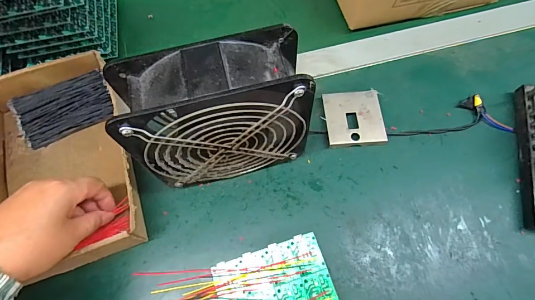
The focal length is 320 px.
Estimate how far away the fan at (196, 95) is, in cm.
29.1
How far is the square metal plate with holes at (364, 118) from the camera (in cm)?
36.7
